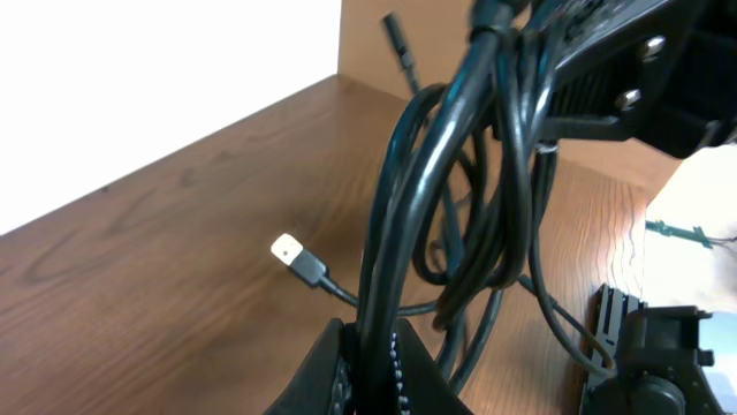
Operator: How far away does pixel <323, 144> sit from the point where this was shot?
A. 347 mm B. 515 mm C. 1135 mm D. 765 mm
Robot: D
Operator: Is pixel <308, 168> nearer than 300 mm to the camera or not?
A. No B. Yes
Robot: A
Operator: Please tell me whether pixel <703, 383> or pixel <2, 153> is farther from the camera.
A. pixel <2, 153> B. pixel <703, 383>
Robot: A
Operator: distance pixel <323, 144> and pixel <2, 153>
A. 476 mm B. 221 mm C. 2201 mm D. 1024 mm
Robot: A
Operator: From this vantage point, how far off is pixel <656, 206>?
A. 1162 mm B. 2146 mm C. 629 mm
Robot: B
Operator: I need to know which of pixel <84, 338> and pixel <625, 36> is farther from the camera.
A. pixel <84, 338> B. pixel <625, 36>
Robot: A
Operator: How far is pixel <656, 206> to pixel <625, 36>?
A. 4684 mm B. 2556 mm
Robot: B
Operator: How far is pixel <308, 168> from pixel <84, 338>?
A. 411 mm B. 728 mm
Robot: A
